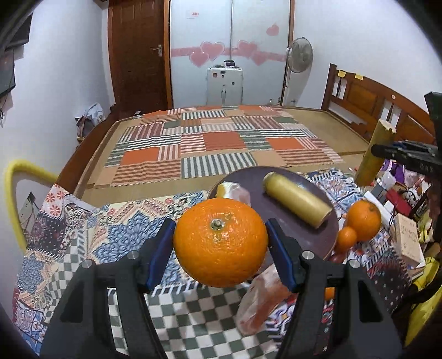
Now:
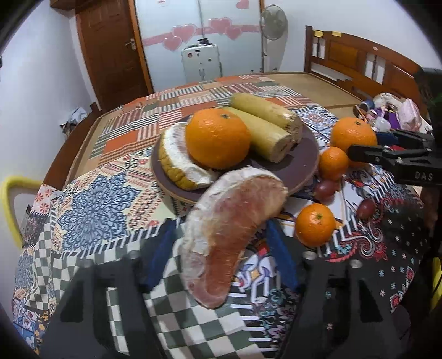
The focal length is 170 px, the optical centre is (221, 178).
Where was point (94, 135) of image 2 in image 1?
[111, 140]
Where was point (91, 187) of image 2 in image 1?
[130, 224]
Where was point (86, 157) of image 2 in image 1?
[102, 163]
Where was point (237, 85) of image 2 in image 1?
[259, 117]
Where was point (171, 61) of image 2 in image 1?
[195, 77]
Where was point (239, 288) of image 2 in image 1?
[274, 325]
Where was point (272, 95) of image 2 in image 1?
[291, 134]
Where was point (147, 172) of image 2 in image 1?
hidden
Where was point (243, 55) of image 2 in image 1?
[265, 82]
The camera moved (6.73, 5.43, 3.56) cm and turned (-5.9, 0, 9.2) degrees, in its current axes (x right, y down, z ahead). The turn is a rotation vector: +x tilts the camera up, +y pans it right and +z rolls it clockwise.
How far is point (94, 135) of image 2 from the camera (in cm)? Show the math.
In image 1: (111, 140)
Lens distortion: too large to triangulate
Depth ≈ 75.2 cm
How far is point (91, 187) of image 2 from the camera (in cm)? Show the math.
In image 1: (130, 224)
Lens distortion: too large to triangulate
Depth ≈ 19.9 cm
